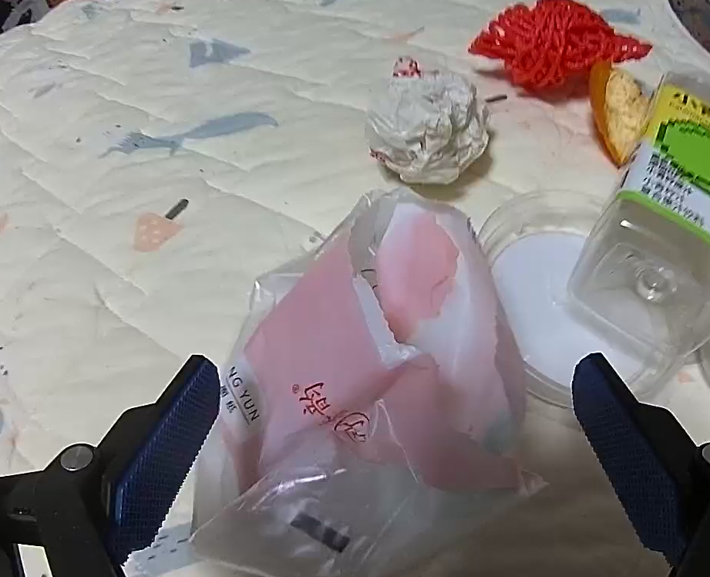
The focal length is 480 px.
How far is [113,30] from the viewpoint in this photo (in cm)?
33.5

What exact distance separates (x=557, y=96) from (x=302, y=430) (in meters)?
0.23

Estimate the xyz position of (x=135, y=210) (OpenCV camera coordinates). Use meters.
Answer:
(-0.113, -0.037, 0.221)

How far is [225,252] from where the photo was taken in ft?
0.67

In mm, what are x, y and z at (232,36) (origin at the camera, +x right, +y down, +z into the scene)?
(-93, -180, 304)

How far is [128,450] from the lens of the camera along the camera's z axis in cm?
7.7

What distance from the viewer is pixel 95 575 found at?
0.05m

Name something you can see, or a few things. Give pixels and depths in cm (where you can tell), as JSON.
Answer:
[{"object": "clear lid", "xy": [541, 300]}, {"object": "yellow-green label", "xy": [680, 207], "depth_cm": 11.9}, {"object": "quilt-covered table", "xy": [86, 184], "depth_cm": 23.6}, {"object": "crumpled paper ball", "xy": [429, 126], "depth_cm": 17.4}]

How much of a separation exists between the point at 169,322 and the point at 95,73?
0.24 metres

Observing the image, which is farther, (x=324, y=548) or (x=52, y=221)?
(x=52, y=221)

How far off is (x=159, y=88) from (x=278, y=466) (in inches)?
10.40

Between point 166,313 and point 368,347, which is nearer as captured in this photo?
point 368,347

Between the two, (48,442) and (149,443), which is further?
(48,442)

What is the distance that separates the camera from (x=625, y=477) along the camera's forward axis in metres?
0.08

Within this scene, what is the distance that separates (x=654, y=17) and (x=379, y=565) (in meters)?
0.42

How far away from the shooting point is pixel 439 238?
0.14 metres

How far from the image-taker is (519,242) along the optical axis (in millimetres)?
193

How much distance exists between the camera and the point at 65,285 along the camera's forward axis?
20.2 cm
